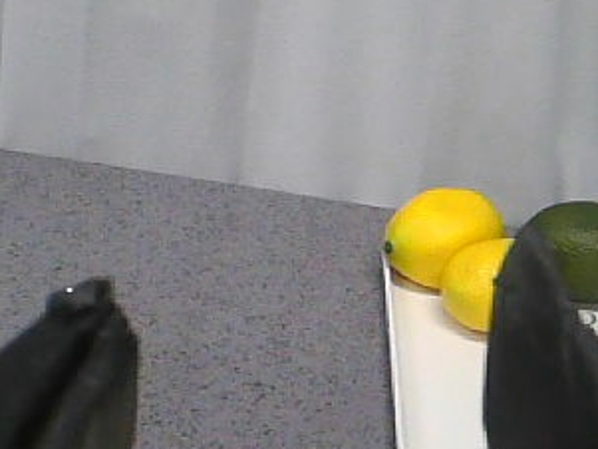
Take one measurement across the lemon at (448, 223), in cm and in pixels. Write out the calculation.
Real span ~ 7.9 cm
Edges: (394, 265), (486, 195)
Span in the image = sqrt((486 - 394)**2 + (265 - 195)**2) = 116 px
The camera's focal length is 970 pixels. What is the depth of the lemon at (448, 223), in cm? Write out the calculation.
Depth = focal length * real span / span in the image = 970 * 7.9 / 116 = 66.1 cm
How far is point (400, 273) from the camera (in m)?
0.650
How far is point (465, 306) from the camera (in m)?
0.590
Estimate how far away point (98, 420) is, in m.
0.100
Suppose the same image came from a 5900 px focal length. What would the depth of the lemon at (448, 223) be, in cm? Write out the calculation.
Depth = focal length * real span / span in the image = 5900 * 7.9 / 116 = 401.8 cm
